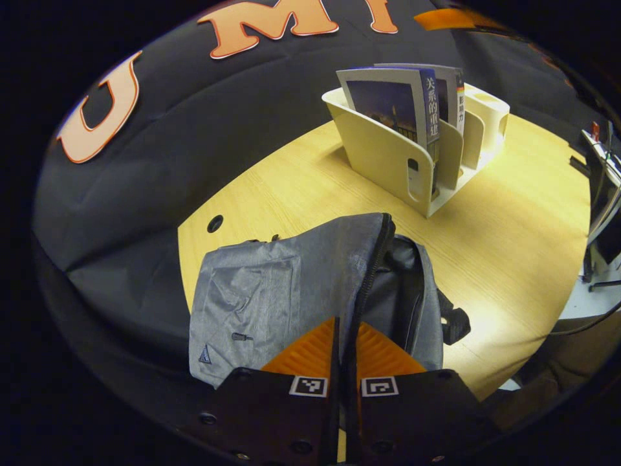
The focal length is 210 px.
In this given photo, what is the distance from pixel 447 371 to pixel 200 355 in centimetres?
35.8

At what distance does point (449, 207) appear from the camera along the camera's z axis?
26.8 cm

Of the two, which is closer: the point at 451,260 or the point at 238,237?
the point at 451,260

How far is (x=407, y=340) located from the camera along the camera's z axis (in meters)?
0.167

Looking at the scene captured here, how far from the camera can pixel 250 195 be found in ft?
1.668

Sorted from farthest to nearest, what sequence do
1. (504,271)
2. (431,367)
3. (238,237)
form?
(238,237) → (504,271) → (431,367)

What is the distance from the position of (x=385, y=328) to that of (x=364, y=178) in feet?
1.010

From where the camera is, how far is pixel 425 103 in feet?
0.517

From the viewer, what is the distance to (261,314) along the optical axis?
268 millimetres

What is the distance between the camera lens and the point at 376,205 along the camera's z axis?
13.03 inches

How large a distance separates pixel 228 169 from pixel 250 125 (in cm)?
16.0

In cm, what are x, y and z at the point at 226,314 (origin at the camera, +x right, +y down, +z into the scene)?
(-14.1, 14.5, 29.2)

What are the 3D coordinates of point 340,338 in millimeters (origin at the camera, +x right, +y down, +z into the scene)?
(15, 70, 105)

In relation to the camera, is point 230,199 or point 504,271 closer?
point 504,271

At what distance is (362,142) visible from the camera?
286 millimetres

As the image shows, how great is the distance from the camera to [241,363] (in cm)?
23.0

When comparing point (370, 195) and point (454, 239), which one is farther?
point (370, 195)

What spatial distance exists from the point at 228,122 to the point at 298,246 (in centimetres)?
44.0

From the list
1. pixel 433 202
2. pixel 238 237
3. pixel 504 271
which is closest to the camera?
pixel 504 271

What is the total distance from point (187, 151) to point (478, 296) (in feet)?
2.272

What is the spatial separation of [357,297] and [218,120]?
1.857 ft

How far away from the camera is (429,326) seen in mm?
166

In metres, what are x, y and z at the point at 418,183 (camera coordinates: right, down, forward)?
(0.140, -0.076, 0.240)
